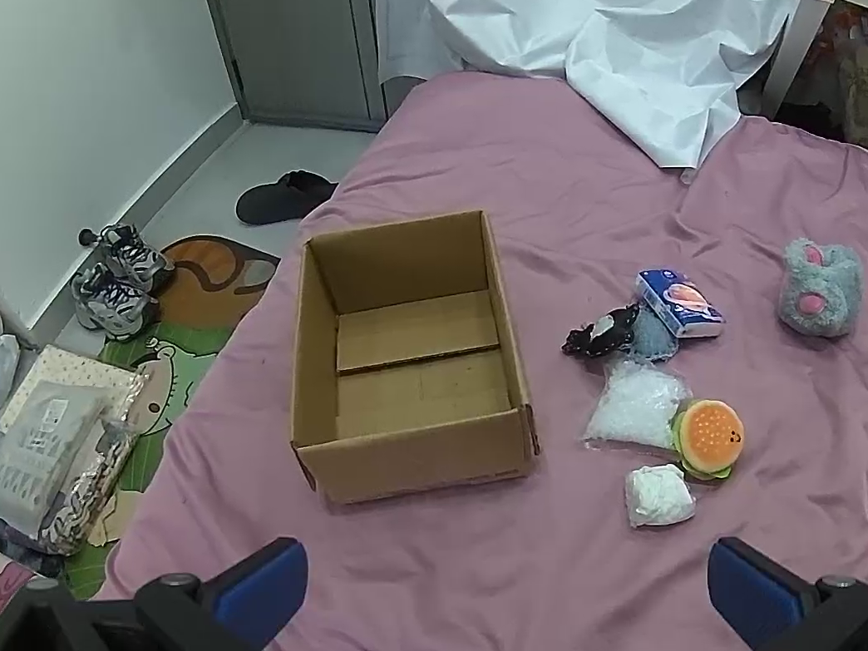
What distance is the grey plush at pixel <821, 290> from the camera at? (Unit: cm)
Roughly 44.4 centimeters from the viewpoint.
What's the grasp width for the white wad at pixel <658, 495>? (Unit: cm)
Around 4.5 centimeters across.
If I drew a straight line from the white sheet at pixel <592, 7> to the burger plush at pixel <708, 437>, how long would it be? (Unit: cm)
approx 68.3 centimeters
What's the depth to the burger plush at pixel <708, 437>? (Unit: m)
That's 0.416 meters.
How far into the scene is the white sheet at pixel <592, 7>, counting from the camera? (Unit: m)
The depth is 0.763 meters.
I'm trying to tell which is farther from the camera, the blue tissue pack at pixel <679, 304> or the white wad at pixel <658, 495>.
The blue tissue pack is the more distant one.
